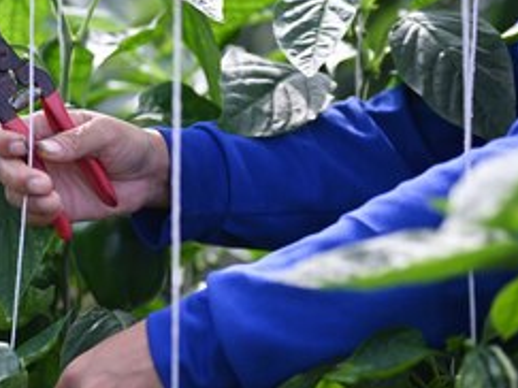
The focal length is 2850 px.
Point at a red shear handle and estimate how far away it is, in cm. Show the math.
Position in the image: (41, 165)
Endpoints: (13, 118), (69, 239)
Apparent size = √((69 − 13)² + (239 − 118)²) = 133 px
Physical size ≈ 8.7 cm
Depth = focal length × physical size ÷ apparent size = 2850 × 8.7 ÷ 133 = 186.4 cm
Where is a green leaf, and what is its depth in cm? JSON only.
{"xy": [408, 259], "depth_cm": 143.1}
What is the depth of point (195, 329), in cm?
166.4
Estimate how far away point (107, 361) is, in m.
1.708
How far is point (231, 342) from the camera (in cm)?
164.4
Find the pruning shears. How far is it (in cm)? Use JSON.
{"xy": [22, 92], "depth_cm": 186.4}
